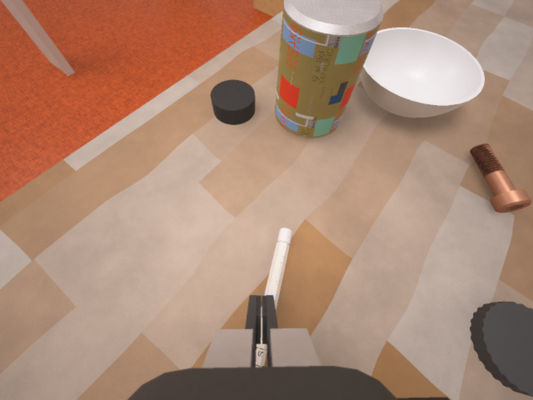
which closer to hand, the cap at pixel (505, 343) or the bolt: the cap
nearer jaws the pencil vs the cap at pixel (233, 102): the pencil
pixel (11, 248) vertical displacement from fingertip boresight, wrist camera: up: 3 centimetres
the bowl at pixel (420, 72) lateral position vs fingertips: right: 20 centimetres
Aim at the bowl image vertical direction: up
claw alignment to the can: right: 4 centimetres; up: 17 centimetres
measured fingertip distance to pixel (334, 2): 22 centimetres
